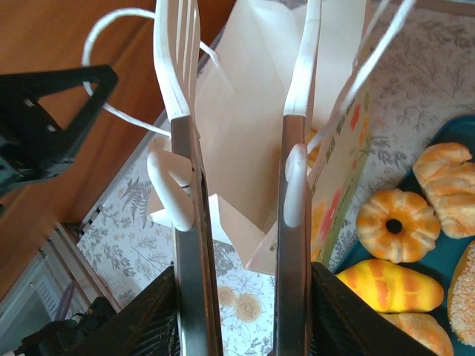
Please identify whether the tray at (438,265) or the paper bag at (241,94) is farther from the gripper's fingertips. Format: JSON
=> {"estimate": "tray"}
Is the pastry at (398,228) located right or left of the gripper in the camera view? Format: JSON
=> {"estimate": "right"}
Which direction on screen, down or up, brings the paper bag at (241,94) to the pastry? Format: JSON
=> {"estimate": "down"}
